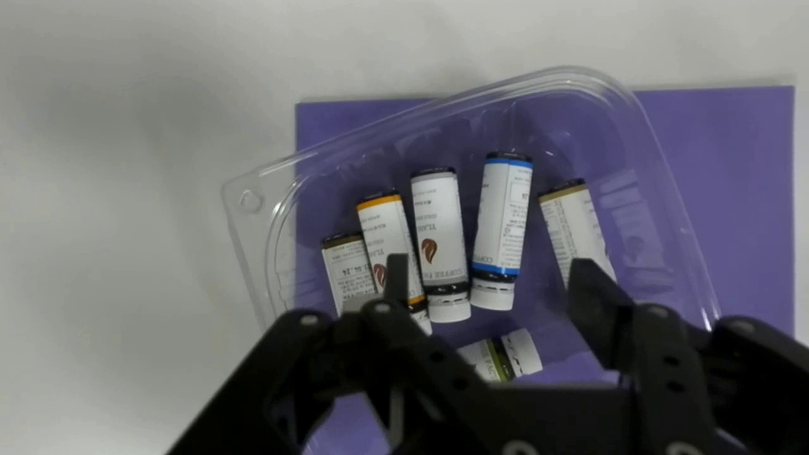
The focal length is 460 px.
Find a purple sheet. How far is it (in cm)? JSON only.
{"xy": [746, 190], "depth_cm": 23.1}
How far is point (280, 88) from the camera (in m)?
0.271
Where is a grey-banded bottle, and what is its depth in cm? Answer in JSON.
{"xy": [443, 208], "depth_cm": 22.9}
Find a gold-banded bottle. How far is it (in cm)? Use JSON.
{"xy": [571, 222], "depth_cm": 22.3}
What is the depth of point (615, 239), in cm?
24.0
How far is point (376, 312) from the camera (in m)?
0.121
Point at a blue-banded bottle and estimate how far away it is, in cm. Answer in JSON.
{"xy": [502, 214], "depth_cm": 22.6}
